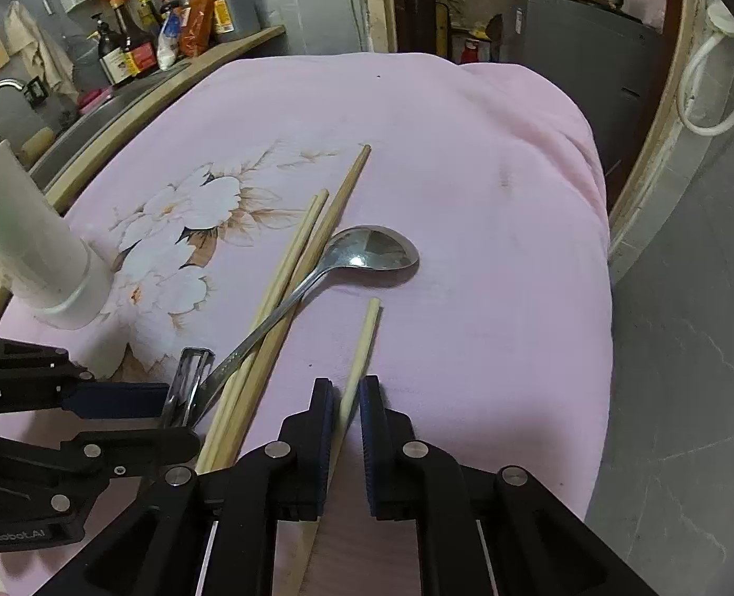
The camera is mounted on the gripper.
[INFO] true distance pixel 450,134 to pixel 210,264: 7.3 in.
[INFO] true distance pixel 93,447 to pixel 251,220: 6.0 in.
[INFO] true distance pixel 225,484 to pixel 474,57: 69.9 in.
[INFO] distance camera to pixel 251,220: 7.3 in.
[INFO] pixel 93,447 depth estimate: 3.0 in.
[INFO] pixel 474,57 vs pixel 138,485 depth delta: 43.2 in.
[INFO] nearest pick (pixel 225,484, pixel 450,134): Pixel 225,484.
